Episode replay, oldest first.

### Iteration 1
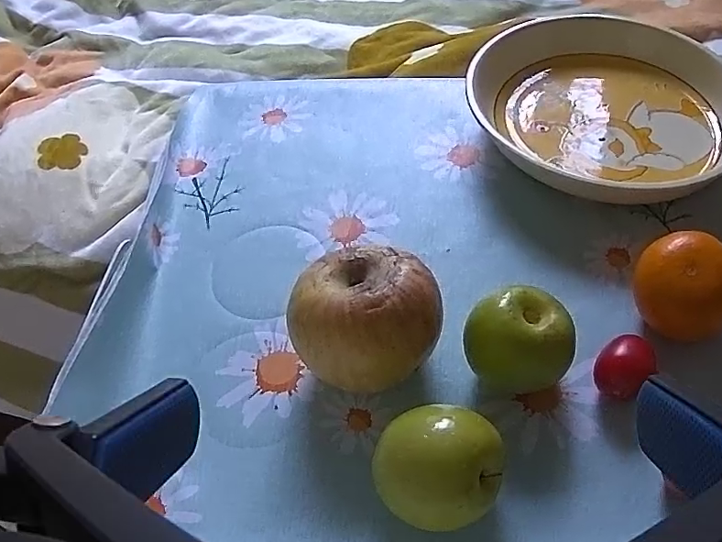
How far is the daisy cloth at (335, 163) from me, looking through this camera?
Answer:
460mm
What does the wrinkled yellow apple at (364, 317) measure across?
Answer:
72mm

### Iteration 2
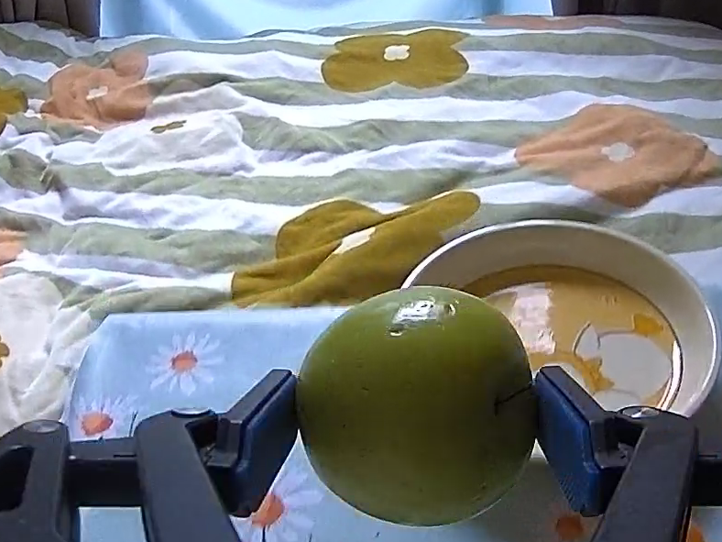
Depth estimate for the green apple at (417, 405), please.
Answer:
125mm
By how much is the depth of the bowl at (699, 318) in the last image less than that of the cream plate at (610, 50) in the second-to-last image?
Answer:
110mm
